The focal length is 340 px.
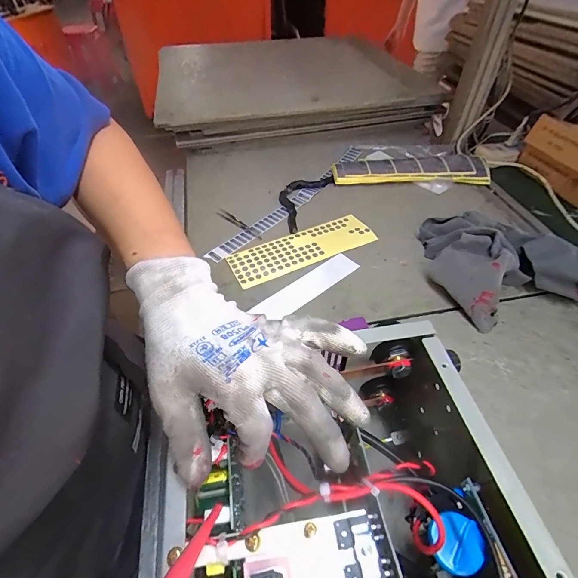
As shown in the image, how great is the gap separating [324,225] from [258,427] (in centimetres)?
47.2

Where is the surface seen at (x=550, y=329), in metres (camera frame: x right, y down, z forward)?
(0.369, 0.057, 0.485)

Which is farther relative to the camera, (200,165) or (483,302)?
(200,165)

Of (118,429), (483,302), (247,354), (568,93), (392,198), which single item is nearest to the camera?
(247,354)

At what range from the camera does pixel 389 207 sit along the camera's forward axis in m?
0.680

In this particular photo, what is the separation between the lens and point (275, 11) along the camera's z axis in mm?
2297

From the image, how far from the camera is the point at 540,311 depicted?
0.514 meters

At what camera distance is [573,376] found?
44.0cm

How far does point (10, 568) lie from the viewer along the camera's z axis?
0.196 meters

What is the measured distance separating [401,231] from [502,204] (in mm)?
254

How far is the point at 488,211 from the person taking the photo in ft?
2.210

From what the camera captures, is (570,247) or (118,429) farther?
(570,247)

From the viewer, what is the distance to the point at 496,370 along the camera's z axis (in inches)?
17.47

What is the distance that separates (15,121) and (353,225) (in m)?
0.512

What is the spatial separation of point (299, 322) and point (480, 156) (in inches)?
29.10

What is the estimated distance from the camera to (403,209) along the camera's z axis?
66.8 cm

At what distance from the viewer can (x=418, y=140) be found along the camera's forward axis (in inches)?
33.06

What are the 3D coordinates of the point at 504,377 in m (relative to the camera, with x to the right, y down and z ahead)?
(0.272, 0.112, 0.435)

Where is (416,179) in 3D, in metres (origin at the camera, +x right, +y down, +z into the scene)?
(0.265, -0.229, 0.718)

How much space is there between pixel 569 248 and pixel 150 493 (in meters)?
0.638

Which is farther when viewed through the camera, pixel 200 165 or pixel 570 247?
pixel 200 165

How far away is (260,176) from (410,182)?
316 mm

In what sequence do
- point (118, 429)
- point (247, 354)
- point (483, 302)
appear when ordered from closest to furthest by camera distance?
point (247, 354)
point (118, 429)
point (483, 302)
